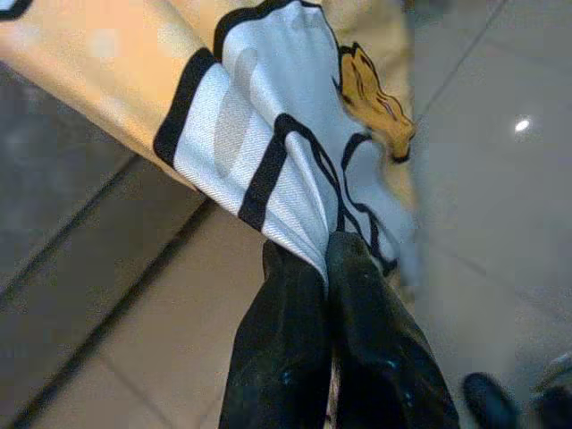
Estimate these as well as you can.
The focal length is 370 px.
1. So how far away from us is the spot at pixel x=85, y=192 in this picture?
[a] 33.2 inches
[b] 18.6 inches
b
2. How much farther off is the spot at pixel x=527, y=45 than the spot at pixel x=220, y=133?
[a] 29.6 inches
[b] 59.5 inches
a
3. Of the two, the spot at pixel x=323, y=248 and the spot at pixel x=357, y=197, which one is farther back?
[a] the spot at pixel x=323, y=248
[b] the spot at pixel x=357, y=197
b
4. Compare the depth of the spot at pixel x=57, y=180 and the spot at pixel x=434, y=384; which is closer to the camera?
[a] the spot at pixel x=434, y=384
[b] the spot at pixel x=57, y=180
a
